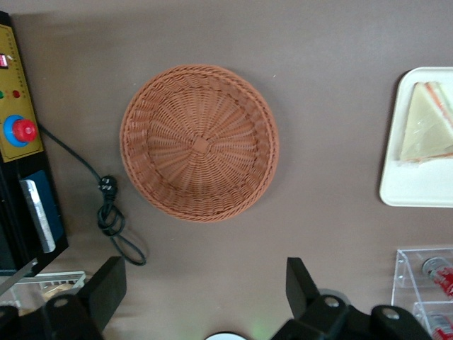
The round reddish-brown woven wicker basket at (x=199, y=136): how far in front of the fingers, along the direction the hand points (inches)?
about 15.2 in

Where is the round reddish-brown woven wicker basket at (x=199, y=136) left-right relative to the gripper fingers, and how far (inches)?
1.7 in left

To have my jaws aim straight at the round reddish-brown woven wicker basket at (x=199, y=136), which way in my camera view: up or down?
up

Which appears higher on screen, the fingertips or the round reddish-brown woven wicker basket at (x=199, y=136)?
the round reddish-brown woven wicker basket at (x=199, y=136)

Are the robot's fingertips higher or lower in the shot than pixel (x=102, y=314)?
higher

